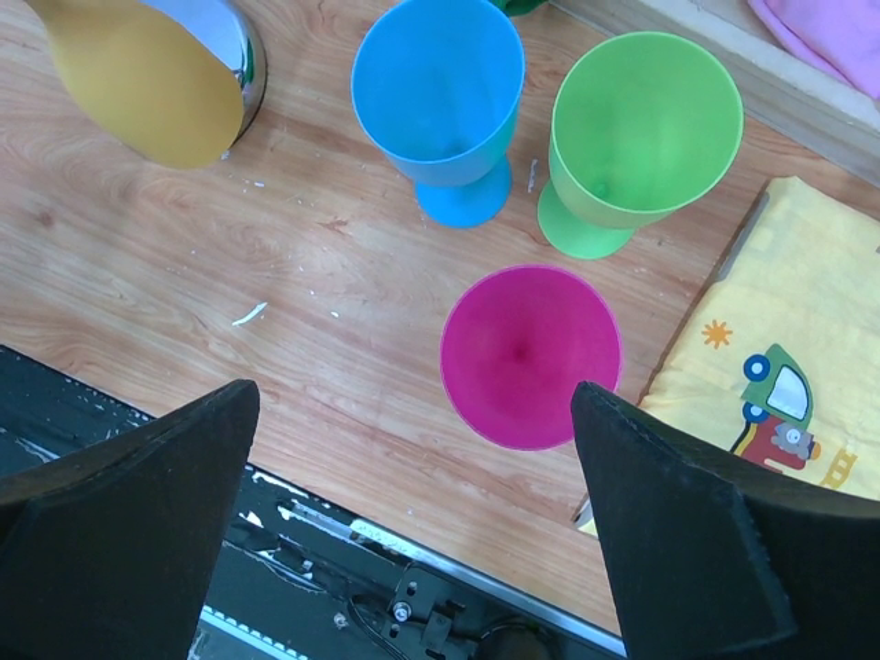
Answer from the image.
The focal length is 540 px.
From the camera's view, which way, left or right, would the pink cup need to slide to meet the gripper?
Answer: left
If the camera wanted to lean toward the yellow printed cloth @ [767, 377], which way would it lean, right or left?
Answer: right
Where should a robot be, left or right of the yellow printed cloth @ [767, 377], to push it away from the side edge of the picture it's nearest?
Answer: right
